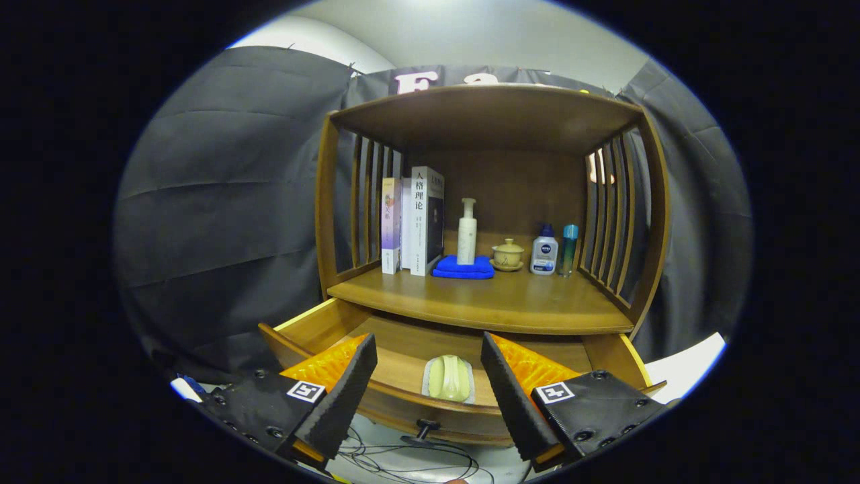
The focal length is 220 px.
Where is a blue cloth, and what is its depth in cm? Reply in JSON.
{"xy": [476, 271], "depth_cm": 46.2}
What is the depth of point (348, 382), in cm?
8.1
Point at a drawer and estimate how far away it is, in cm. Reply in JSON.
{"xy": [413, 340], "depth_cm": 39.4}
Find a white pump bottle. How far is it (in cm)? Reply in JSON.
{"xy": [467, 230], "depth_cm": 51.3}
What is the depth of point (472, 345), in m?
0.38
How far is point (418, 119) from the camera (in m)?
0.36
